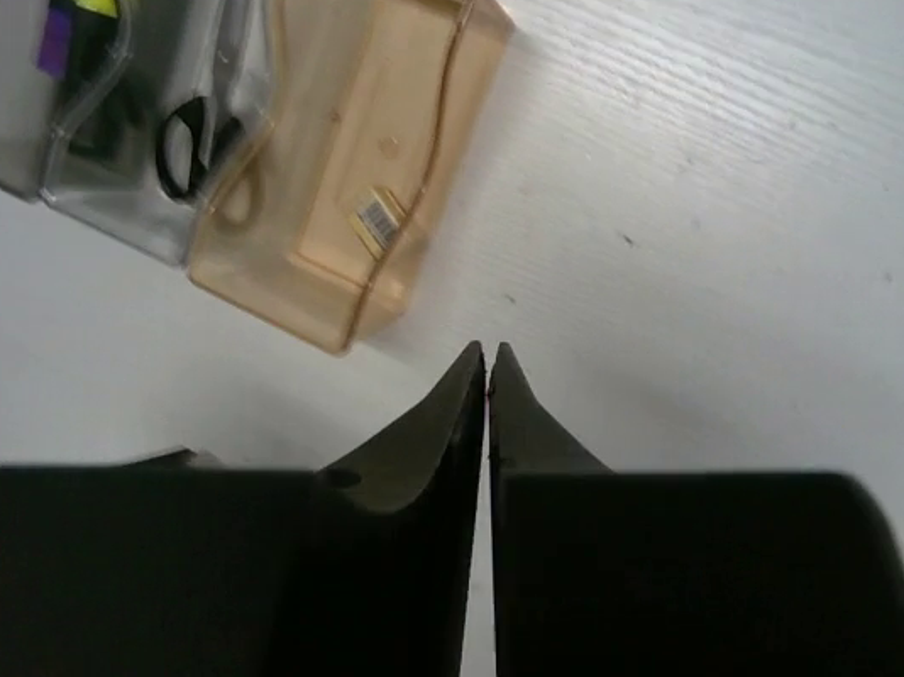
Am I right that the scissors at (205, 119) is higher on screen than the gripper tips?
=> Yes.
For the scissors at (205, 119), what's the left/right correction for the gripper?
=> Around 144 mm left.
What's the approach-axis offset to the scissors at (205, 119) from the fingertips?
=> About 177 mm.
